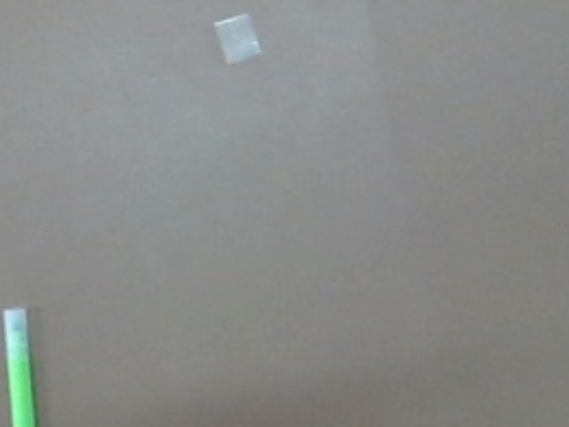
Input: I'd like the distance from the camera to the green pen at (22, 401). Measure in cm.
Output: 57.3 centimetres, roughly.
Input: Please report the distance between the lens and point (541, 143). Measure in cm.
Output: 60.4 centimetres or so.
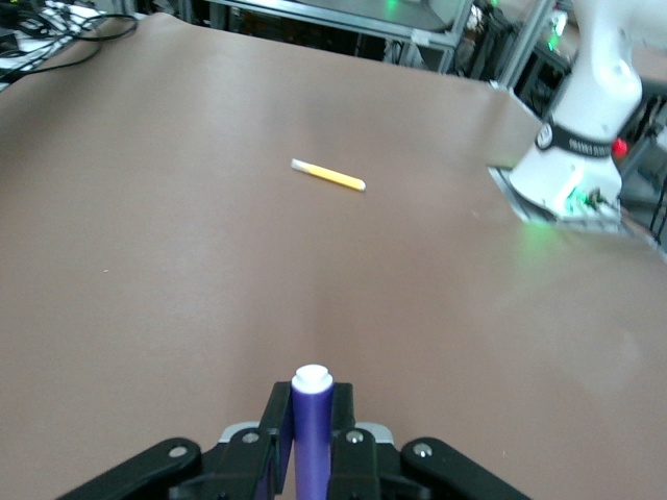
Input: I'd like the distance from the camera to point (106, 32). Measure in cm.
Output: 107.0 centimetres, roughly.
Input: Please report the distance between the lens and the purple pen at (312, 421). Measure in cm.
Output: 14.4 centimetres or so.
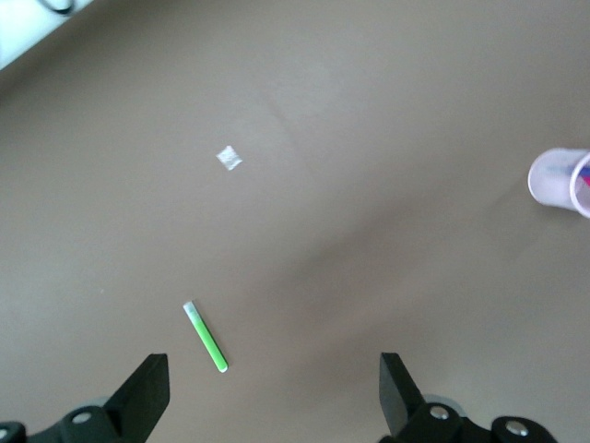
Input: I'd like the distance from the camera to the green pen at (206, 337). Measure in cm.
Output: 58.5 centimetres, roughly.
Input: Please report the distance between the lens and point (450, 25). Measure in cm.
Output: 49.3 centimetres or so.
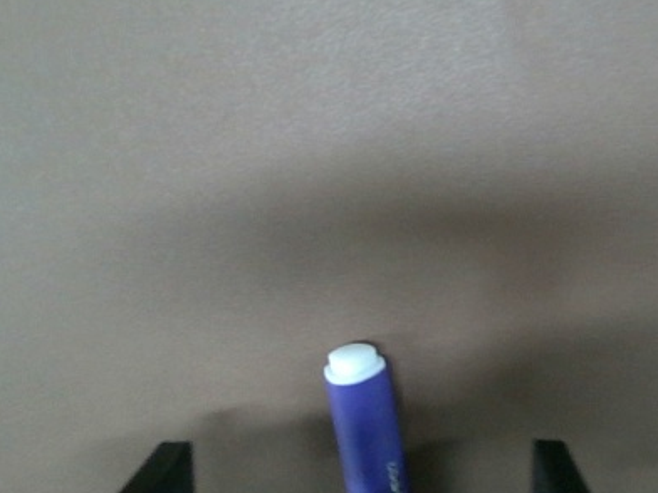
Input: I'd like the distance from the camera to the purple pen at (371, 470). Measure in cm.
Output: 16.1 centimetres, roughly.
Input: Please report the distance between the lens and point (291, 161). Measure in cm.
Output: 15.9 centimetres or so.
